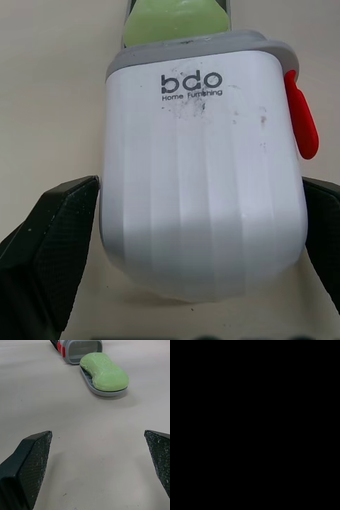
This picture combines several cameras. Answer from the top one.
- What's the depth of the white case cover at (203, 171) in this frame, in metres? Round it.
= 0.08
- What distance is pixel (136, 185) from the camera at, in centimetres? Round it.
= 8
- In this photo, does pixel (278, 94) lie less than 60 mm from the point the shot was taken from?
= no
